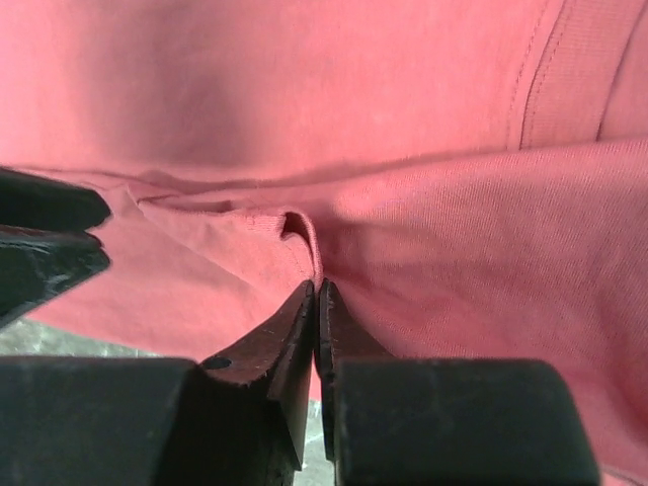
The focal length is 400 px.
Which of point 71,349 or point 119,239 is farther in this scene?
point 71,349

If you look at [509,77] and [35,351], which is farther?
[35,351]

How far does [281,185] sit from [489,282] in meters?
0.085

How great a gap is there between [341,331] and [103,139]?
0.168m

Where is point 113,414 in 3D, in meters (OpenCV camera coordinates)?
(-0.017, 0.014, 0.031)

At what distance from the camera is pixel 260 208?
0.155 meters

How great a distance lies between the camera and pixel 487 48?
0.111 meters

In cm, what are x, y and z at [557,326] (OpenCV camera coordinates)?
(7.2, 2.7, 12.7)

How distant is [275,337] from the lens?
0.299ft

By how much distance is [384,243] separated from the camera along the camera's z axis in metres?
0.143

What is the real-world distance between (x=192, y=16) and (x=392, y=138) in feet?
0.288

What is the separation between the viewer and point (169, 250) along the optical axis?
0.661 ft

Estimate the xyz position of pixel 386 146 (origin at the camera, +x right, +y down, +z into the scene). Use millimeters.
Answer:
(18, -32, 135)

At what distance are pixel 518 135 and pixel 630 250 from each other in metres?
0.045

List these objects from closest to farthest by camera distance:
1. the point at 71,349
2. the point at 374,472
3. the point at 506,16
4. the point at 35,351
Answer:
the point at 374,472 → the point at 506,16 → the point at 71,349 → the point at 35,351

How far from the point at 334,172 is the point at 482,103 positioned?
0.181ft

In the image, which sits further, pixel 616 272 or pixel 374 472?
pixel 616 272

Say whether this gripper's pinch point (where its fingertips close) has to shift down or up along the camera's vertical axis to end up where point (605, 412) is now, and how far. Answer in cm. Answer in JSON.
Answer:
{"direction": "down", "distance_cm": 3.5}

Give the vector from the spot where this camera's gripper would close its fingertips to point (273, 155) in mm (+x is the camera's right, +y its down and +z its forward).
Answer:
(-17, -52, 5)

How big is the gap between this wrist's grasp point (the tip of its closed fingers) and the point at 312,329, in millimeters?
52

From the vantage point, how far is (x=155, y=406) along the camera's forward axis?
0.103ft

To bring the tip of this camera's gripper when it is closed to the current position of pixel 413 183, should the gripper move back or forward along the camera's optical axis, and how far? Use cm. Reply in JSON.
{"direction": "back", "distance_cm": 2.4}

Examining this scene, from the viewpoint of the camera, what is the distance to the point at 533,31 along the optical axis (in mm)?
105

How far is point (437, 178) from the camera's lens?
12.1cm

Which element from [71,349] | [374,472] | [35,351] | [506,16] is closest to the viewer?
[374,472]

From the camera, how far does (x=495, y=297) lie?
5.25 inches

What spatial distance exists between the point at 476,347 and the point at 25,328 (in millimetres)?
366
